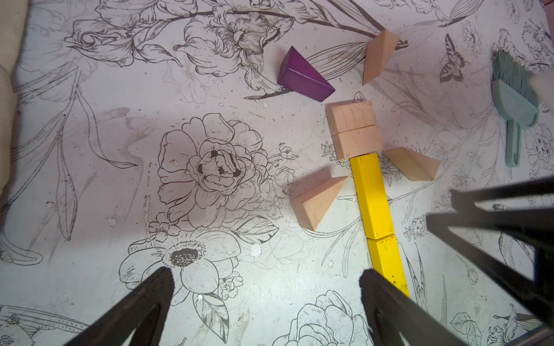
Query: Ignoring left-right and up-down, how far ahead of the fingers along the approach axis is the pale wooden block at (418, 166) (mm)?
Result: 152 mm
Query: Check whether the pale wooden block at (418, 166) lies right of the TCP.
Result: Yes
